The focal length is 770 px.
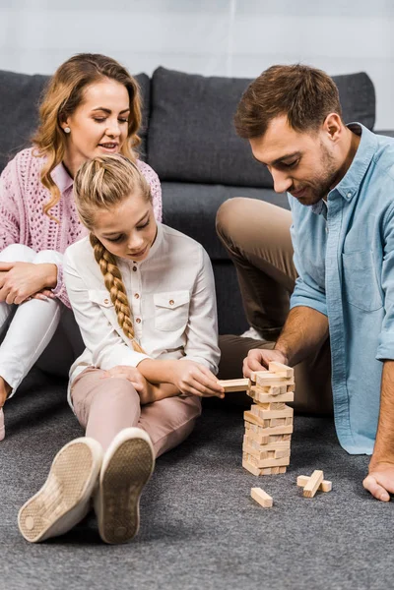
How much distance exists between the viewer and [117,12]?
3.45 metres

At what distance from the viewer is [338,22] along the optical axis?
11.5 ft

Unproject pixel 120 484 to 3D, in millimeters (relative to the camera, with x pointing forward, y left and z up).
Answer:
(1180, 117, -290)

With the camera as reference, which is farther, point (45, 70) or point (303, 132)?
point (45, 70)

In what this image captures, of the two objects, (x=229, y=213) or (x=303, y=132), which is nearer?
(x=303, y=132)

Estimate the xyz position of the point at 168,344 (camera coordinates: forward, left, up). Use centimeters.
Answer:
(174, 6, -11)

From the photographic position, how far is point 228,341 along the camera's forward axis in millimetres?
2061

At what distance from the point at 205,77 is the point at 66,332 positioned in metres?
1.49

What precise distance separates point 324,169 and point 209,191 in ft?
4.10

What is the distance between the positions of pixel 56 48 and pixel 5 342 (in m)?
2.08

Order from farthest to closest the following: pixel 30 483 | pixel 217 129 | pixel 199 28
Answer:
1. pixel 199 28
2. pixel 217 129
3. pixel 30 483

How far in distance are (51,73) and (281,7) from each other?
3.53 ft

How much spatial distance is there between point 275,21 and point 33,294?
2194mm

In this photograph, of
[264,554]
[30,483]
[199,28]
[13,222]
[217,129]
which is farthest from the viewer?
[199,28]

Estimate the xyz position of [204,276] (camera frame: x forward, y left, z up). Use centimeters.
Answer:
(177, -2, 4)

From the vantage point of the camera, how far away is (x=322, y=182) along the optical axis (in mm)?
1594

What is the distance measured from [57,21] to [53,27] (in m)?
0.03

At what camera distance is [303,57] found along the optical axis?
3.50 m

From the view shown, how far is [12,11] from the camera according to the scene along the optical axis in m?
3.43

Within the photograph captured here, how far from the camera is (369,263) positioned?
5.34ft

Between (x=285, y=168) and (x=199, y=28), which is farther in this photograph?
(x=199, y=28)

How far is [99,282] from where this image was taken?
172 centimetres

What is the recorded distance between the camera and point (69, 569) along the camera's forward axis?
45.2 inches
